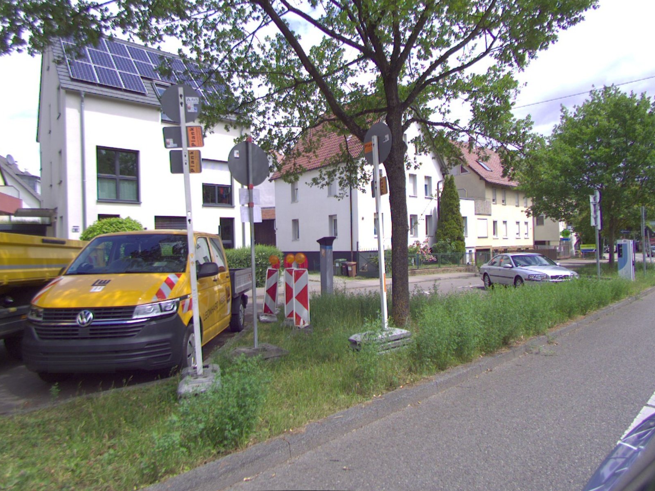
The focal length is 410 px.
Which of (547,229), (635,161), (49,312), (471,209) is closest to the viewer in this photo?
(49,312)

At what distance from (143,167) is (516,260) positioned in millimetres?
16414

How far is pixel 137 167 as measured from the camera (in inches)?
696

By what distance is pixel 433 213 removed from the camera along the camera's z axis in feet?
105

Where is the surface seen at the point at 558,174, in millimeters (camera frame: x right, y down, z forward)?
(12954, -3868, 23575)

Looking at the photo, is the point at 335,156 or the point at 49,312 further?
the point at 335,156

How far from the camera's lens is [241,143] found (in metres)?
5.41

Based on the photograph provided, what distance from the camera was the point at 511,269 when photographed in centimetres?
1533

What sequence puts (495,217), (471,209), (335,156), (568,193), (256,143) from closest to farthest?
(256,143)
(335,156)
(568,193)
(471,209)
(495,217)

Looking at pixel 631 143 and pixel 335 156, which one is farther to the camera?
pixel 631 143

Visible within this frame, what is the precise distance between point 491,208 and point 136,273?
3666 cm

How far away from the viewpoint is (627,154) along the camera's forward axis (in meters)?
22.3

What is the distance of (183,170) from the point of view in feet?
14.0

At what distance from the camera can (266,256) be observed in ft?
59.8

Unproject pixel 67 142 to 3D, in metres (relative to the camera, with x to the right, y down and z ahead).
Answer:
(-10.41, -3.99, 15.70)

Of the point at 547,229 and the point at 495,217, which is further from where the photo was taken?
the point at 547,229

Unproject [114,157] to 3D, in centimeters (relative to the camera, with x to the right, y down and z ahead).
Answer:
(-918, -364, 1698)

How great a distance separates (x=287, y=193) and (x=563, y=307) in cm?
2573

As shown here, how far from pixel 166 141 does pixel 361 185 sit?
27.7 ft

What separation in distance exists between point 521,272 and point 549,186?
13080 millimetres

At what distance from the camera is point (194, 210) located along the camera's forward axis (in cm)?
425

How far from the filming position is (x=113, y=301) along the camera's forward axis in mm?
4345

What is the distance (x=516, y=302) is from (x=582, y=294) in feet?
11.4
